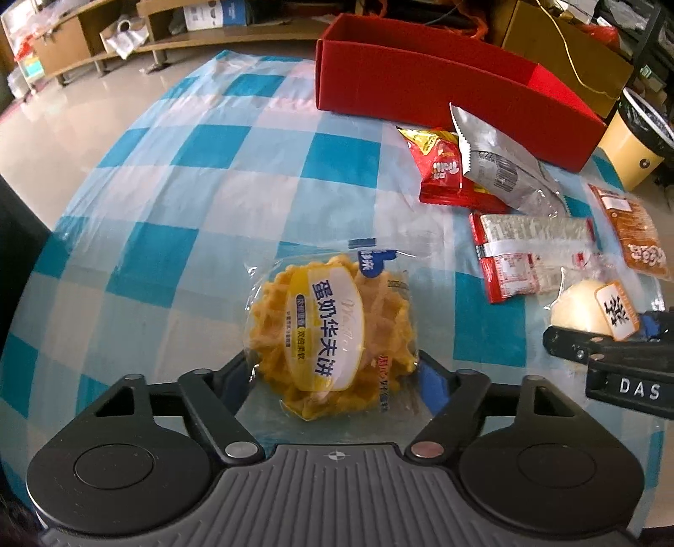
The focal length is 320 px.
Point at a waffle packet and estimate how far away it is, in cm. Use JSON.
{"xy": [332, 333], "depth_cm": 13.0}
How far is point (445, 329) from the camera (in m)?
0.17
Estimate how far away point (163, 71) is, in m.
0.80
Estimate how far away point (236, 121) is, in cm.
24.2
